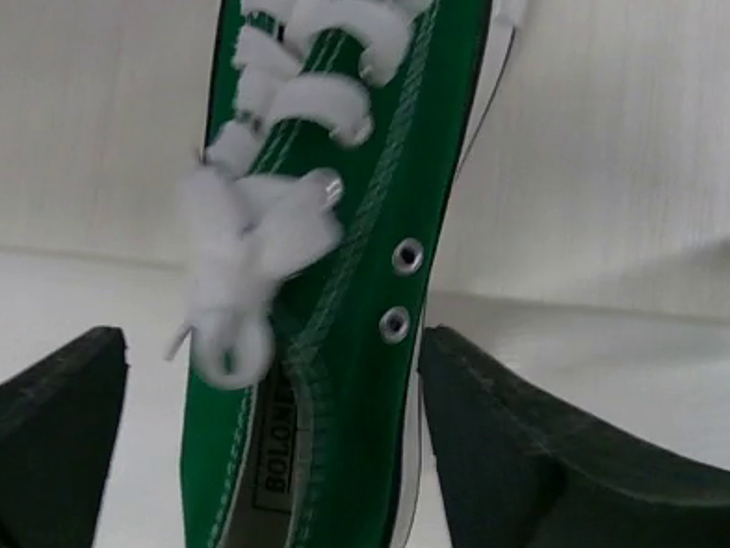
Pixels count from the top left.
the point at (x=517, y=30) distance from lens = 8.7 in
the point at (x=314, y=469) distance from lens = 6.4 in
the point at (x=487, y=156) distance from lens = 8.7 in
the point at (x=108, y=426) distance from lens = 5.3 in
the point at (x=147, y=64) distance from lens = 10.2 in
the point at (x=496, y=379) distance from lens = 4.4 in
